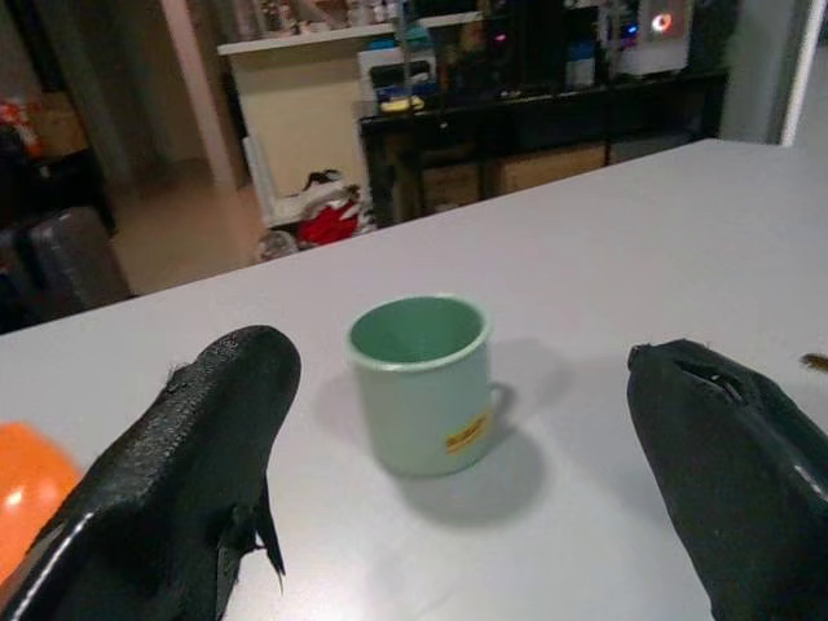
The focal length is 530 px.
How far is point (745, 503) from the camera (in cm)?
6.9
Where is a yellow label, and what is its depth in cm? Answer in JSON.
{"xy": [467, 434], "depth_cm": 29.3}
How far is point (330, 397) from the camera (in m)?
0.379
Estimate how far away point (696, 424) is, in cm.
7.8
